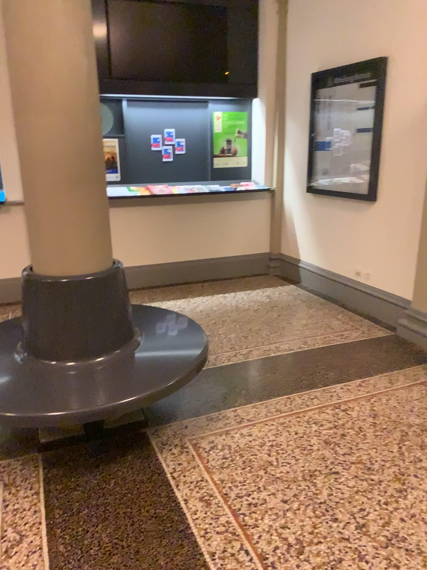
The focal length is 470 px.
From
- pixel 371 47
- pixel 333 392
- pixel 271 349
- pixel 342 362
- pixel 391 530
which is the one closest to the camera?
pixel 391 530

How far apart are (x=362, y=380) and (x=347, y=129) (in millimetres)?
2299

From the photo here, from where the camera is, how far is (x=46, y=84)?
6.71 feet

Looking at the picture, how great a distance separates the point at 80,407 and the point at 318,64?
3.91m

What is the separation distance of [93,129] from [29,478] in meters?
1.64

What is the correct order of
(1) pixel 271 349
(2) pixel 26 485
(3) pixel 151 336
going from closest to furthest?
(2) pixel 26 485
(3) pixel 151 336
(1) pixel 271 349

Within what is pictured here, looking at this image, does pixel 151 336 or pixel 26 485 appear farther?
pixel 151 336

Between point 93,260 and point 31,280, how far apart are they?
0.31 meters

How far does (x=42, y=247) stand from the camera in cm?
220

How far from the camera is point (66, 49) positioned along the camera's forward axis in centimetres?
206

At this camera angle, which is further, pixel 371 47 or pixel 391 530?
pixel 371 47

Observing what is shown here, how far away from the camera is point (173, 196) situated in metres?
4.95

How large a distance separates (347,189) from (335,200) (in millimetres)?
219

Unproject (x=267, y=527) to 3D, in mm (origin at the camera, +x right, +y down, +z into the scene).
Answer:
(215, 983, 1869)

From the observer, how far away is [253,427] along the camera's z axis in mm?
2541

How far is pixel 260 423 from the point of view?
2.58 m

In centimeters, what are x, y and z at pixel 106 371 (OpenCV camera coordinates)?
(-50, 44, 224)

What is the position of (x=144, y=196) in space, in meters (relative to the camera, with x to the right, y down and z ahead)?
(-0.70, -0.85, 4.86)

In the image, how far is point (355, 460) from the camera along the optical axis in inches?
88.6

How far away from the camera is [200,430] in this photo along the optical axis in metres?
2.53

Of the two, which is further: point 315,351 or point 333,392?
point 315,351

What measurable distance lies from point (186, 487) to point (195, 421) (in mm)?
538

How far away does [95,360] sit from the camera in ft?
7.64
